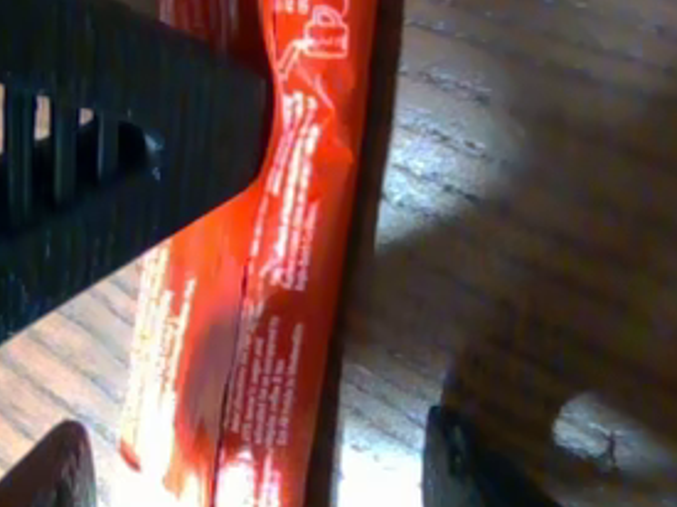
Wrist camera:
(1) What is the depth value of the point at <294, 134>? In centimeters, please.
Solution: Approximately 8.7 cm.
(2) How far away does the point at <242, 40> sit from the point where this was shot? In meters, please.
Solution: That's 0.085 m.
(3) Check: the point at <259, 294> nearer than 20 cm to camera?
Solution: yes
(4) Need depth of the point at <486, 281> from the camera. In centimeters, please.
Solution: It's 9.2 cm away.
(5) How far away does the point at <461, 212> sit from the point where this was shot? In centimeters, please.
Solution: It's 9.1 cm away.
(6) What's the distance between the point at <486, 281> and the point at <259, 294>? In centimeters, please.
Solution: Estimated: 2.6 cm.
